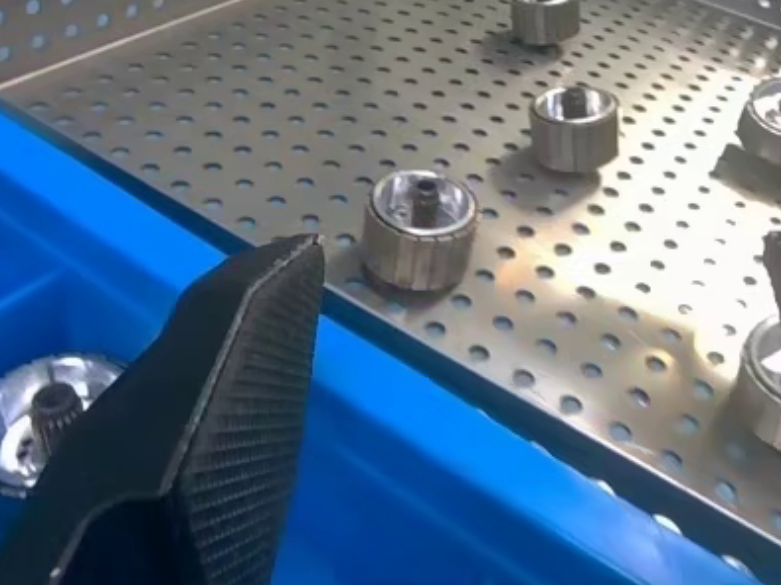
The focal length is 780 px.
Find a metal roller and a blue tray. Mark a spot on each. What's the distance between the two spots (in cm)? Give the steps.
Metal roller: at (418, 216), depth ≈ 24.1 cm
Blue tray: at (441, 542), depth ≈ 13.4 cm
Offset in the image plane ≈ 5.5 cm
Depth offset = 24.1 − 13.4 = 10.7 cm
Straight-line distance = √(offset in the image plane² + depth offset²) = √(5.5² + 10.7²) = 12.0 cm
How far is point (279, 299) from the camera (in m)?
0.087
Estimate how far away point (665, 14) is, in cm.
46.5
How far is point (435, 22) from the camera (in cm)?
40.0
